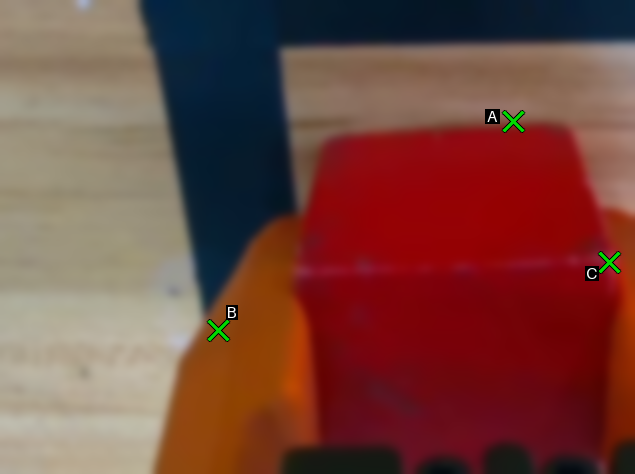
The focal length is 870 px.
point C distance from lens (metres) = 0.109
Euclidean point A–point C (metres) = 0.036
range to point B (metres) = 0.117
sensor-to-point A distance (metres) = 0.137
